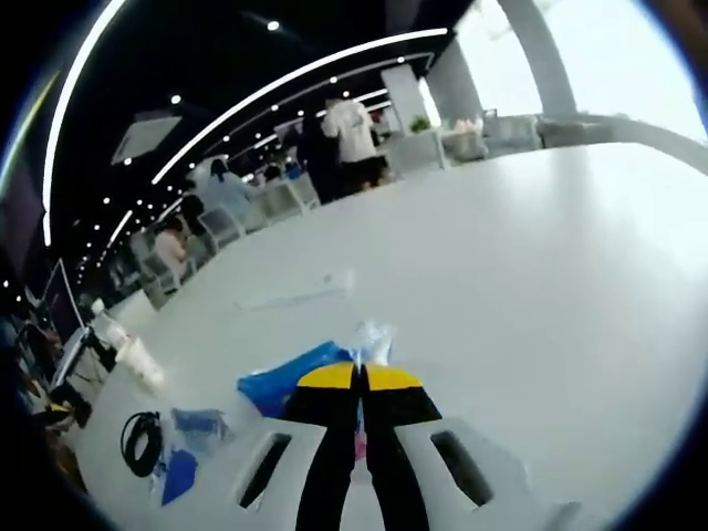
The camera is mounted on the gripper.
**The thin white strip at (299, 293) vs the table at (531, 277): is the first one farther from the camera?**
yes

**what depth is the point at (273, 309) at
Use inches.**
13.7 in

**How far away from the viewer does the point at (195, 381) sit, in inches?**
9.6 in

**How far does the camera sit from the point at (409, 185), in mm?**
732 mm

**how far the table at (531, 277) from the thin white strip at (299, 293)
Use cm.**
32.5 cm

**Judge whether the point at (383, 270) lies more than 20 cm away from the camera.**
yes

